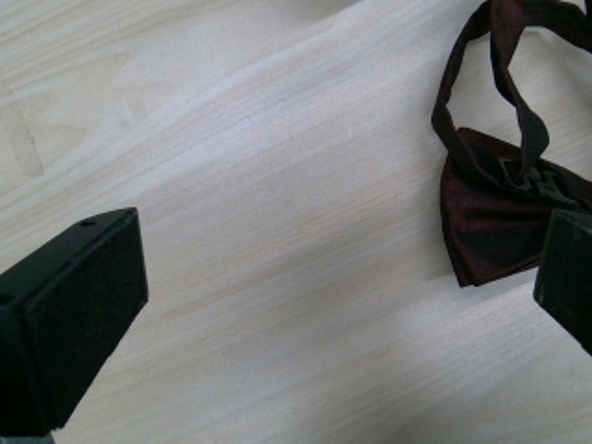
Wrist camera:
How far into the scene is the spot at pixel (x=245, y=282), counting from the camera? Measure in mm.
157 mm
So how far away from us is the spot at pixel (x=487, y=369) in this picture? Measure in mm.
144 mm
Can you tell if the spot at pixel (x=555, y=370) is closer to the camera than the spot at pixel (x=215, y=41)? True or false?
True
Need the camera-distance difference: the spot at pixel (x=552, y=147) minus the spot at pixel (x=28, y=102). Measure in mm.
-26 mm
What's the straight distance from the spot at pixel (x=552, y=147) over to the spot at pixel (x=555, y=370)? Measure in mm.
83 mm
